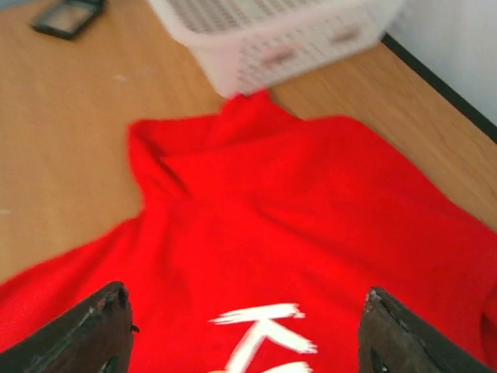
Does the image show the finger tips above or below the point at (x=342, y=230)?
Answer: below
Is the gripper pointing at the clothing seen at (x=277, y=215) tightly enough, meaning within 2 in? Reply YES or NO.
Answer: NO
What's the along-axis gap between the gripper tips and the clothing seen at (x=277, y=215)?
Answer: 17.9 cm
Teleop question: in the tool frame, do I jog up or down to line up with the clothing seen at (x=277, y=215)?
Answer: down
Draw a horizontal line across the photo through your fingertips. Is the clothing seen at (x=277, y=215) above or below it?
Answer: above
